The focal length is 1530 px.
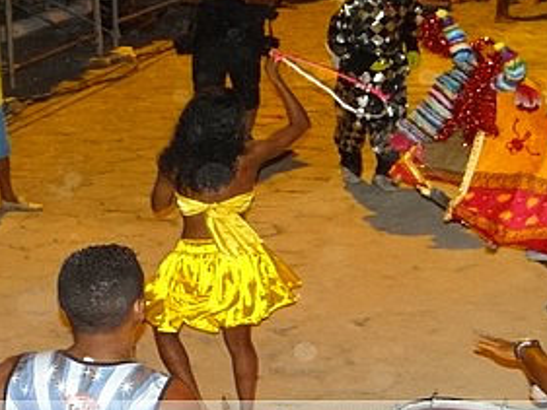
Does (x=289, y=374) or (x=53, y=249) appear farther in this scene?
(x=53, y=249)

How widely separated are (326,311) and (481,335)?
80 cm

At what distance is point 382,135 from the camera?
936 centimetres

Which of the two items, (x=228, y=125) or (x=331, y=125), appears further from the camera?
(x=331, y=125)

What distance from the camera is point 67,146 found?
10949 mm

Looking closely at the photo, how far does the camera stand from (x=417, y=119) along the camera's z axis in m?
7.22

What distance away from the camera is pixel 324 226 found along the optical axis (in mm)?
9076

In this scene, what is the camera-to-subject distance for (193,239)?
227 inches

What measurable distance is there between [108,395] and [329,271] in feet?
16.1

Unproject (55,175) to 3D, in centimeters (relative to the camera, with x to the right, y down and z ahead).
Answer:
(-143, -19, 1020)

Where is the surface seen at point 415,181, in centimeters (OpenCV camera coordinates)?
(67, -11, 723)

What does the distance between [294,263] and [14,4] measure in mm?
7403

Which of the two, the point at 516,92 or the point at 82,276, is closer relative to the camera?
the point at 82,276

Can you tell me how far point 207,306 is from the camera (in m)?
5.71

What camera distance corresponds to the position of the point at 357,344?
7.19 metres

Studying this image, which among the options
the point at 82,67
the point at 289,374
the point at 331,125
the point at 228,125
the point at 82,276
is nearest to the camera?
the point at 82,276

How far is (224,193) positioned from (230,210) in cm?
8

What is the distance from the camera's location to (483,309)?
769 centimetres

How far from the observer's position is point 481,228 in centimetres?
693

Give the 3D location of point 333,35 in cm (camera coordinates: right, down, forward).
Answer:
(37, -104, 933)

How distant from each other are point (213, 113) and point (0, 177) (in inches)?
146

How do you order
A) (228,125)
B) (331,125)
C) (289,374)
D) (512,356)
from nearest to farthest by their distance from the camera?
(512,356) → (228,125) → (289,374) → (331,125)

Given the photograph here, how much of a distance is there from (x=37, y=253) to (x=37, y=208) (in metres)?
0.82
